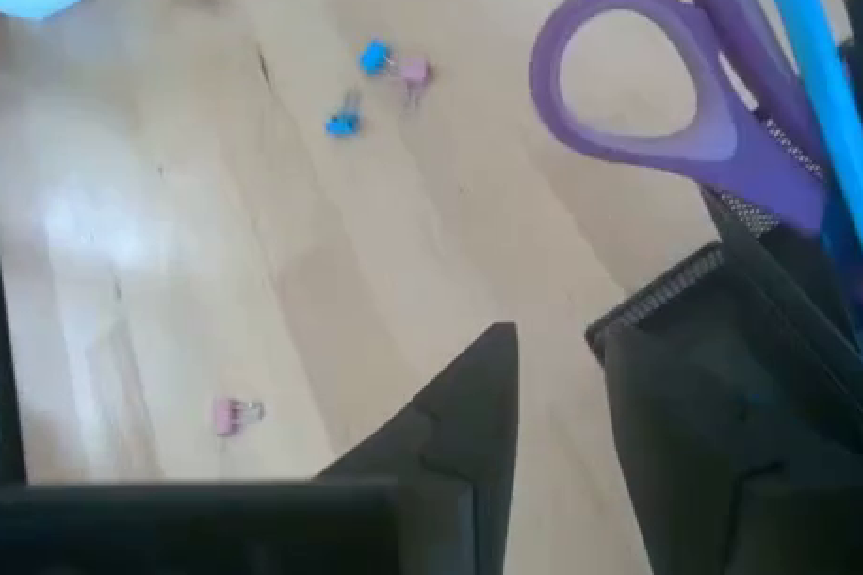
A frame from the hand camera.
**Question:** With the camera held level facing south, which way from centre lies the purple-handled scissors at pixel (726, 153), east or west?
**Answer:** west

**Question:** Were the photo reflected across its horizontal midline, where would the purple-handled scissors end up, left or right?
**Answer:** right

